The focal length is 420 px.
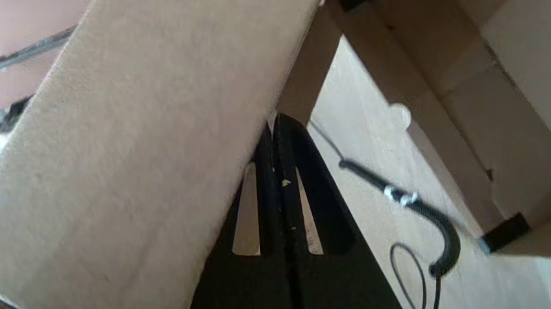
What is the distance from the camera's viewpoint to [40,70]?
4.048 ft

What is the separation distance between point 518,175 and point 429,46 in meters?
0.143

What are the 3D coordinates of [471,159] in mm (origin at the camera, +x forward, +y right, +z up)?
(393, 176, -4)

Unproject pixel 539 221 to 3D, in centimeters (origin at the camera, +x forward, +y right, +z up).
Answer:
(38.8, 23.0, -5.8)

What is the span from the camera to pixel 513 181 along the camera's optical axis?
0.392m

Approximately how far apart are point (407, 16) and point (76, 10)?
115.0 centimetres

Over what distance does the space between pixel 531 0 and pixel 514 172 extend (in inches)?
5.82

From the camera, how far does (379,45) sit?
0.410m

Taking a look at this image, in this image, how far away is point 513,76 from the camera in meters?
0.394

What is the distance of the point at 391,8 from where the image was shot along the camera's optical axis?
0.417m

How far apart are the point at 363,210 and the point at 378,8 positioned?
61.3 centimetres

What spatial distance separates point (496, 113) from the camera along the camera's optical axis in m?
0.399

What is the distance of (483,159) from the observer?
1.292 ft

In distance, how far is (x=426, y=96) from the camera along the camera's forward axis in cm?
40.2
